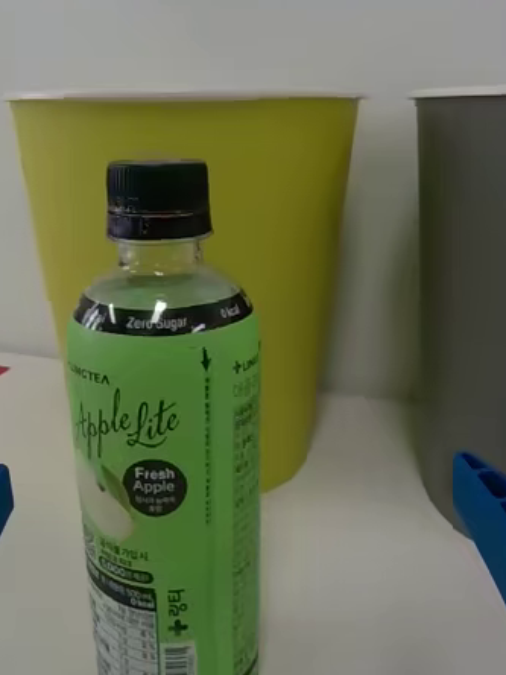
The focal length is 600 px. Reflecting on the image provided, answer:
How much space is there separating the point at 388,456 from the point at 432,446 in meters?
0.062

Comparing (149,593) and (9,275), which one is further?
(9,275)

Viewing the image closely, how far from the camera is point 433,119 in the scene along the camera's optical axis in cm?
27.6

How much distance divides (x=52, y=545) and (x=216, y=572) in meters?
0.164

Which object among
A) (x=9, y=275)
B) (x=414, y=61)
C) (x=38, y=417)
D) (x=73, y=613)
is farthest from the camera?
(x=9, y=275)

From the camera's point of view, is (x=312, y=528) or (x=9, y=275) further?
(x=9, y=275)

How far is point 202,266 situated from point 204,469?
6.0 centimetres

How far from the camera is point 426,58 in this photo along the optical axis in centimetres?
38.1

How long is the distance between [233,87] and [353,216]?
12.7 centimetres

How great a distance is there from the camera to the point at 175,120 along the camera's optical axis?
10.19 inches

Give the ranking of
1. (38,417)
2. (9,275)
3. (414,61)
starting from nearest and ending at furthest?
(414,61)
(38,417)
(9,275)

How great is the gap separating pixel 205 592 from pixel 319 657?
96 millimetres

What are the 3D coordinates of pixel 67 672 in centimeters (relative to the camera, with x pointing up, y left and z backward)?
(-13.9, 7.7, -25.1)

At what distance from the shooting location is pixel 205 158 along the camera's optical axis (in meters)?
0.267

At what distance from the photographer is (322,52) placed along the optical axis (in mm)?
395

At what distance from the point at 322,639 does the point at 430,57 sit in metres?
0.345

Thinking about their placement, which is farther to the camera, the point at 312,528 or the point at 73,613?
the point at 312,528

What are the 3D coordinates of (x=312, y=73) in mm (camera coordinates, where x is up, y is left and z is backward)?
(182, -41, -401)

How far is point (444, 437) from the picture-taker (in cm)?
33.0

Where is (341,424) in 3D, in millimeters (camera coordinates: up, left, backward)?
(-64, -64, -446)

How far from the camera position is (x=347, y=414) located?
0.461 m

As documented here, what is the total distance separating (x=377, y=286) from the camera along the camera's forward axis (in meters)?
0.452

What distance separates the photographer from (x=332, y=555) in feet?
1.044
